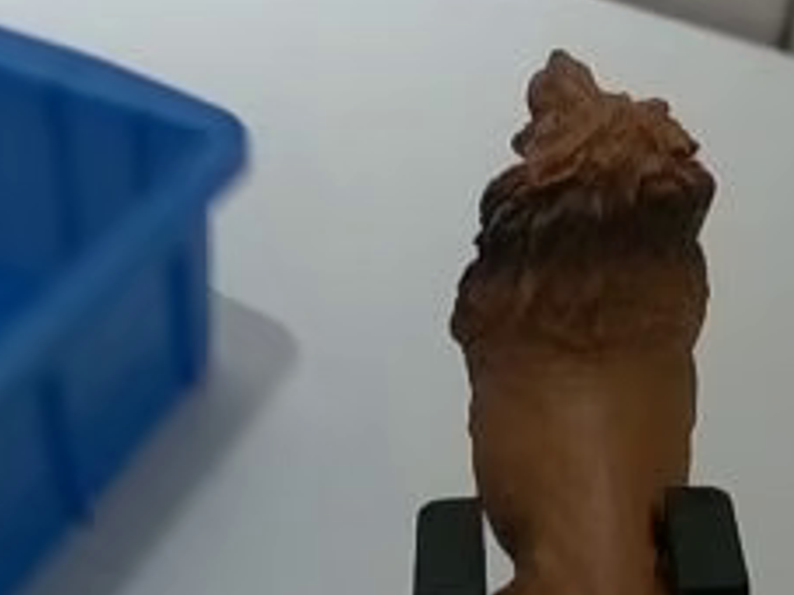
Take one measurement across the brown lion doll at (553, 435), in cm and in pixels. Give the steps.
Physical size: about 2.7 cm
Edges: (470, 428), (689, 447)
Size in the image = sqrt((689 - 470)^2 + (447 - 428)^2) = 220 px
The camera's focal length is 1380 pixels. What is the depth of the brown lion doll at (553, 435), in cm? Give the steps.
Distance = focal length * physical size / size in the image = 1380 * 2.7 / 220 = 16.9 cm
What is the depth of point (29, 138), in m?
0.34
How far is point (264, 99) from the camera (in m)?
0.45
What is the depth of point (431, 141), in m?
0.44
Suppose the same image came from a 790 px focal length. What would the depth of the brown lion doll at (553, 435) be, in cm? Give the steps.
Distance = focal length * physical size / size in the image = 790 * 2.7 / 220 = 9.7 cm
